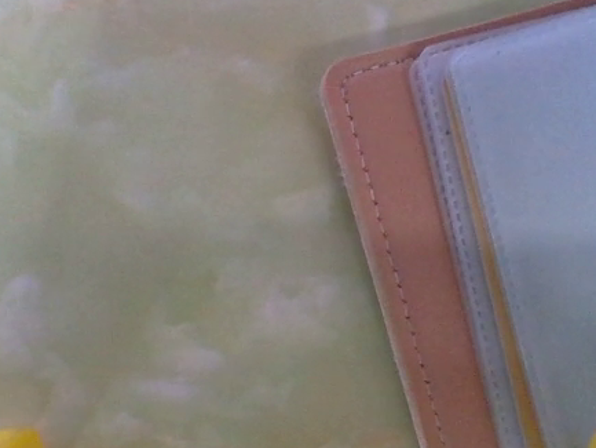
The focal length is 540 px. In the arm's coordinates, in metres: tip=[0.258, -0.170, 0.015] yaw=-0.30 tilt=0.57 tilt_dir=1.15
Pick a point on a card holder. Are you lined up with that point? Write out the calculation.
Card holder: at (417, 339)
Where the gripper would land: (312, 419)
Offset right in the image ≈ 0.020 m
Offset up in the image ≈ 0.014 m
Image right, in the arm's axes = (cos(yaw), sin(yaw)) = (cos(-0.30), sin(-0.30)) = (0.955, -0.296)
Image up, in the arm's axes = (-sin(yaw), cos(yaw)) = (0.296, 0.955)
Move = offset right × image right + offset up × image up = 0.020 × (0.955, -0.296) + 0.014 × (0.296, 0.955) = (0.023, 0.007) m
Target = tip + move = (0.258, -0.170) + (0.023, 0.007) = (0.281, -0.163) m
Distance to move = √(0.023² + 0.007²) = 0.024 m
Lined up (within 0.02 m)? 0.024 ≥ 0.02, so no
